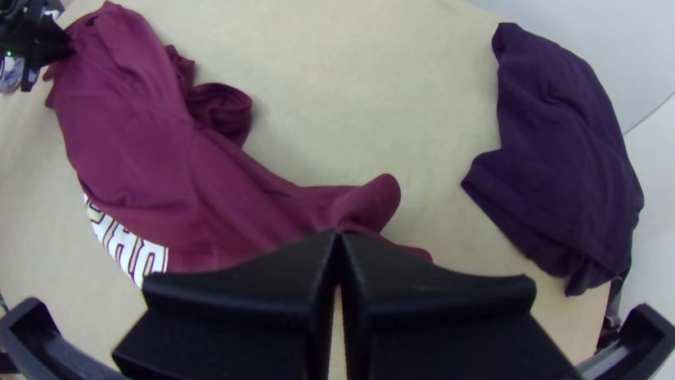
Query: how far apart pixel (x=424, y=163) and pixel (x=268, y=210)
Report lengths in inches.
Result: 5.5 inches
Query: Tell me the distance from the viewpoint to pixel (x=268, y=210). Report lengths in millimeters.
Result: 192 millimeters
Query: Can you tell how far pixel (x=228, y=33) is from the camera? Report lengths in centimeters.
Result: 28.5 centimeters
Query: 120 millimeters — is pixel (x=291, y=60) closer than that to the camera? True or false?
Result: false
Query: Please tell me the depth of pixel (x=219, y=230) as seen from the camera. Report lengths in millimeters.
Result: 189 millimeters
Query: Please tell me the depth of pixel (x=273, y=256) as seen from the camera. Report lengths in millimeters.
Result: 70 millimeters
